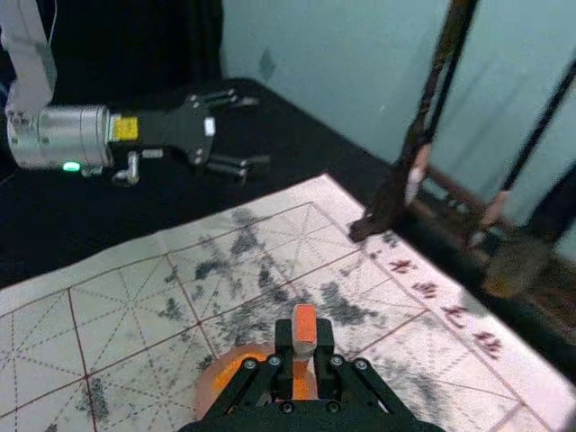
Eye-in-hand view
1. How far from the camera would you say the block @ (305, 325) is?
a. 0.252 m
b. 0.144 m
b
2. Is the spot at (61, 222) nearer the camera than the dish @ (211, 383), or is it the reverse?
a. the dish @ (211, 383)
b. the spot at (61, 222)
a
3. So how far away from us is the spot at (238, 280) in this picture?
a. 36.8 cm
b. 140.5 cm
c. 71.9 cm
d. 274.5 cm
a
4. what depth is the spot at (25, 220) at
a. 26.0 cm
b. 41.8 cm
b
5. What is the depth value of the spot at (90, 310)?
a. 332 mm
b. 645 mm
a
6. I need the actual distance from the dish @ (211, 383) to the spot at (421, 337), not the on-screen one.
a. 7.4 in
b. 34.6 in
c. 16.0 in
a
